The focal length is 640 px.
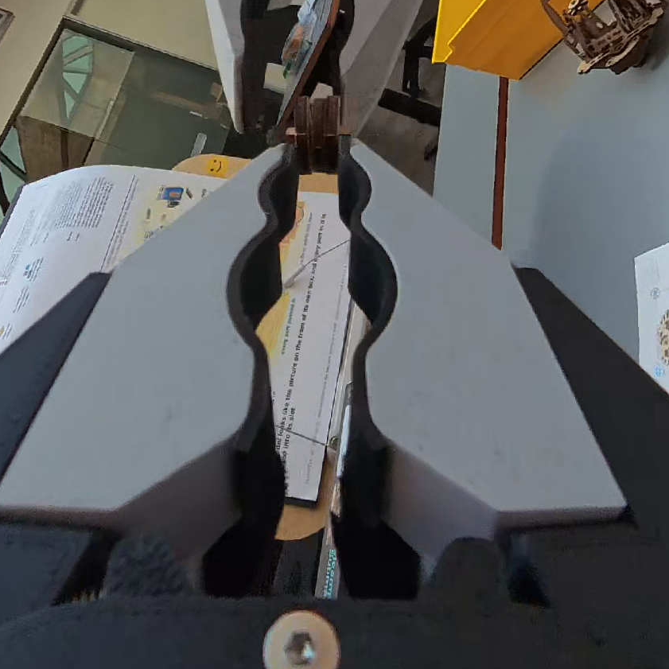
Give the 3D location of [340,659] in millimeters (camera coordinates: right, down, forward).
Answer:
(0, 24, 57)

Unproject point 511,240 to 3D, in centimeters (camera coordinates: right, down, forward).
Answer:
(17.6, -10.1, 62.9)

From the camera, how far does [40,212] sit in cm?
67.5

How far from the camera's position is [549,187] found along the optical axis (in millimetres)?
583

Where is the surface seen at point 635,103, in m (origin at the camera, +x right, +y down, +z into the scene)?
(0.242, -0.191, 0.490)

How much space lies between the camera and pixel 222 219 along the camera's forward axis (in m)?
0.104

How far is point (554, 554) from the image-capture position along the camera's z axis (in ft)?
0.218

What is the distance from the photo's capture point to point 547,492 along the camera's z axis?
2.78 inches

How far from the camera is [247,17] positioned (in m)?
0.175

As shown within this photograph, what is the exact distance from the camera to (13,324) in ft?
2.032

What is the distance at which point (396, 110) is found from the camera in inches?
108.18

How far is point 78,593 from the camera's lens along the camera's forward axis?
0.065m
